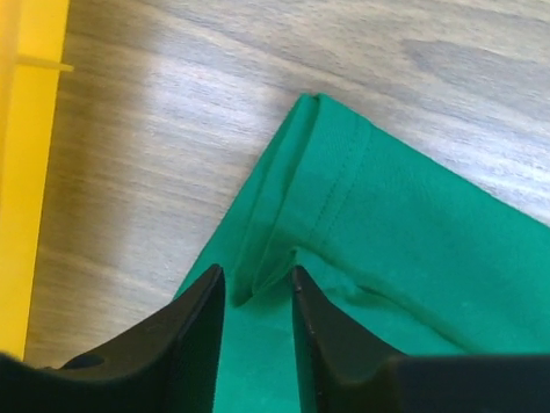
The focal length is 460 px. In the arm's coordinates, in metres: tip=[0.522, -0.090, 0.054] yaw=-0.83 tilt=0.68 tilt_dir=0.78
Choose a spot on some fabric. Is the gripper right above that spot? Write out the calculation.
Fabric: pixel (448, 272)
Going straight down, the gripper lands at: (262, 244)
Error right in the picture ≈ 0.073 m
Error up in the picture ≈ -0.010 m
Picture right, in the arm's axes = (cos(yaw), sin(yaw)) = (cos(-0.83), sin(-0.83)) = (0.675, -0.738)
Picture up, in the arm's axes = (-sin(yaw), cos(yaw)) = (0.738, 0.675)
Move = error right · picture right + error up · picture up = 0.073 · (0.675, -0.738) + (-0.010) · (0.738, 0.675) = (0.042, -0.061) m
Target = tip + move = (0.522, -0.090) + (0.042, -0.061) = (0.564, -0.151) m
Length of the move = √(0.042² + (-0.061)²) = 0.074 m
Lined up (within 0.02 m)? 0.074 ≥ 0.02, so no
